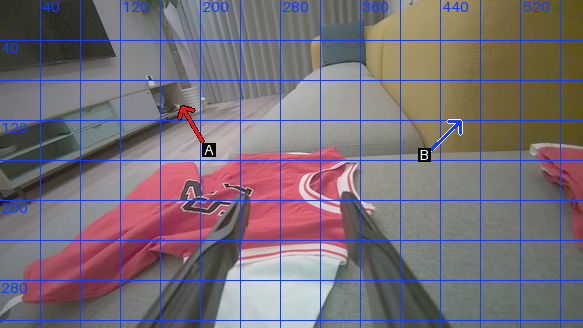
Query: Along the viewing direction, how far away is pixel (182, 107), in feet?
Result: 9.9 ft
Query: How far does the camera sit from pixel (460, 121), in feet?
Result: 1.5 ft
